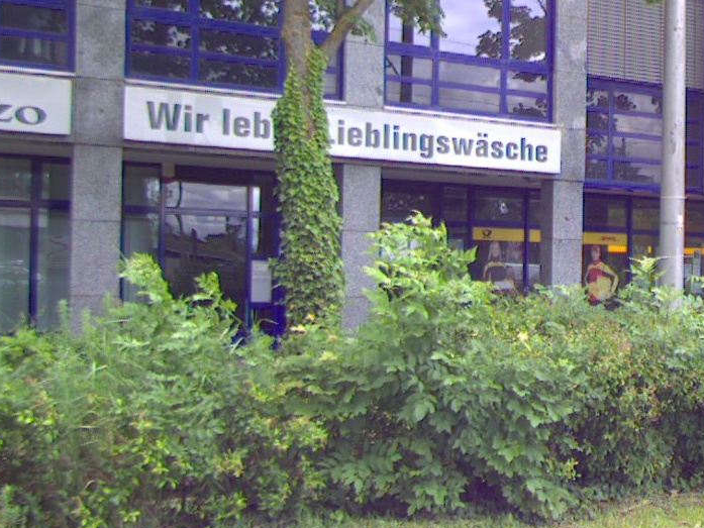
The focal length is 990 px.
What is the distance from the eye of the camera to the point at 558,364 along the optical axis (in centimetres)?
584

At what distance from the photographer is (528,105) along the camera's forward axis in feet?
55.3

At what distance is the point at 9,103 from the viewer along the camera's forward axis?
14.0m

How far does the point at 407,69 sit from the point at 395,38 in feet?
1.57

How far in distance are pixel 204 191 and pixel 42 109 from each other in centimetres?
392

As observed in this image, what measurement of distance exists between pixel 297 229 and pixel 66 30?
5418 millimetres

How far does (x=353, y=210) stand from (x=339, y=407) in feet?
33.3

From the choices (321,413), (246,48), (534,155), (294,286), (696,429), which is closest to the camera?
(321,413)

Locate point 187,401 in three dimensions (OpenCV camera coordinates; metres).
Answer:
(-0.80, 0.67, 5.33)

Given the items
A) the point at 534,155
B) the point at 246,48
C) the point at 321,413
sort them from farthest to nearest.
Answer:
the point at 534,155
the point at 246,48
the point at 321,413

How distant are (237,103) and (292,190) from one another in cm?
427

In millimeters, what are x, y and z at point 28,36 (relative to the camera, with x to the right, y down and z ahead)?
(-4148, -2889, 14332)

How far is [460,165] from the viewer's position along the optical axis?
1636 centimetres

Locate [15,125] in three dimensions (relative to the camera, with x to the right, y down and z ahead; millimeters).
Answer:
(-4272, -1738, 14239)

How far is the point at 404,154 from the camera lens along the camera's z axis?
16.0 m

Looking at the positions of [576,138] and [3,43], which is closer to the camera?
[3,43]

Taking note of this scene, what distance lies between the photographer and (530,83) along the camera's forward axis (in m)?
16.9

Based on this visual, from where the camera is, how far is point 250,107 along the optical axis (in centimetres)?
1495

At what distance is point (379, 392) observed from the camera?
19.0 ft

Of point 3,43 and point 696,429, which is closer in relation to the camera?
point 696,429

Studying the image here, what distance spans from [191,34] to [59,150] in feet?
10.8

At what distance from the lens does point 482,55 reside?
16.6 meters

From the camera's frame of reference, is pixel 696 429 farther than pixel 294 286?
No
